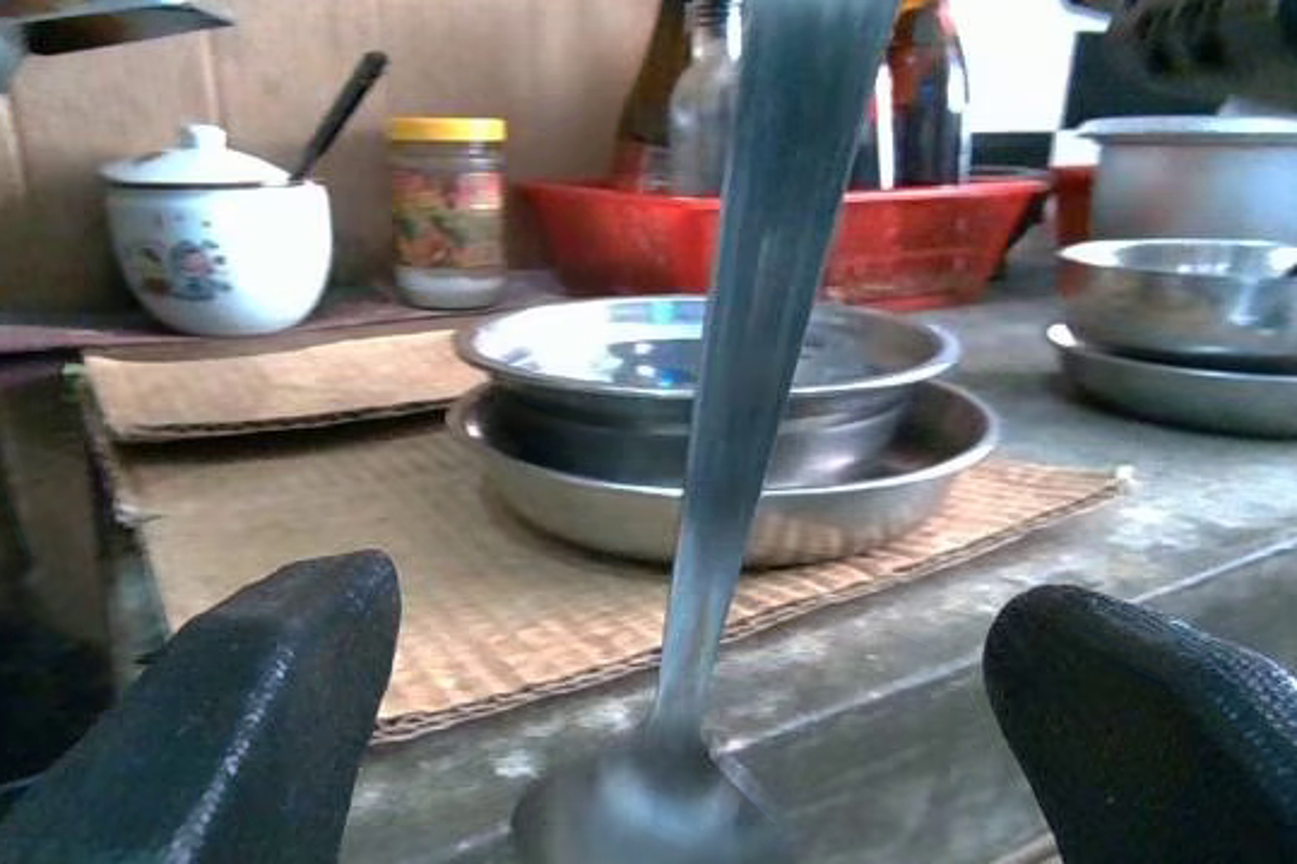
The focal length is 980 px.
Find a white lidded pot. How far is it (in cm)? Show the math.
Location: (215, 244)
Edges: (110, 240), (331, 218)
Span in the image = sqrt((331 - 110)**2 + (240 - 218)**2) = 222 px
Actual span ~ 12.0 cm
Depth = focal length * actual span / span in the image = 980 * 12.0 / 222 = 53.0 cm
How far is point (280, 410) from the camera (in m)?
0.404
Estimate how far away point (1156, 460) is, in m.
0.387
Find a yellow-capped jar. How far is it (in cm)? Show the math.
Location: (448, 203)
Edges: (447, 118), (450, 308)
Span in the image = sqrt((450 - 447)**2 + (308 - 118)**2) = 190 px
Actual span ~ 11.7 cm
Depth = focal length * actual span / span in the image = 980 * 11.7 / 190 = 60.3 cm
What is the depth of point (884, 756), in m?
0.237
